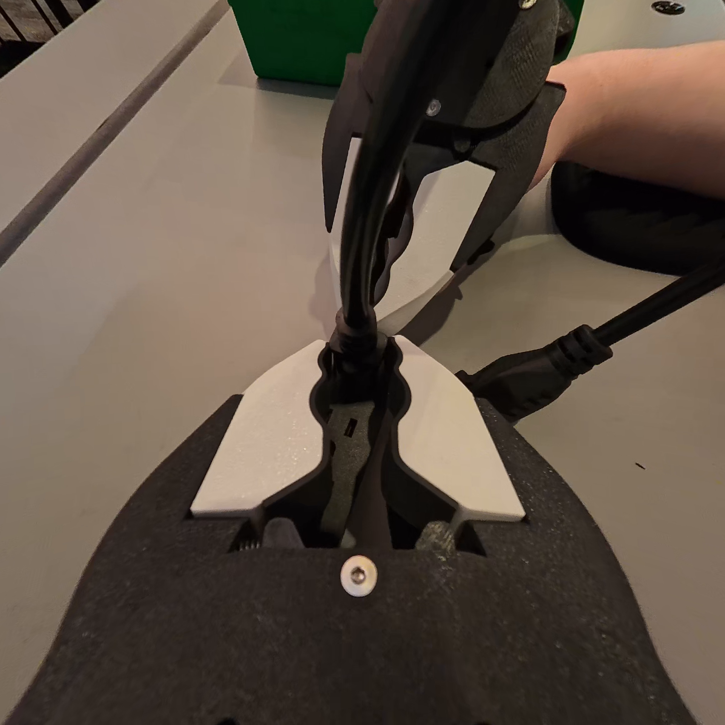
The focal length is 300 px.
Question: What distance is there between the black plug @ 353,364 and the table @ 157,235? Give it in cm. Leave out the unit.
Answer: 20.7

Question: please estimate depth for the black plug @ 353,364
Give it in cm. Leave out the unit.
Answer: 12.2

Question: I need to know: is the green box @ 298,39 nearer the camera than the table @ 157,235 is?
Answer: no

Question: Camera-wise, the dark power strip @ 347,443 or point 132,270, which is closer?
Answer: dark power strip @ 347,443

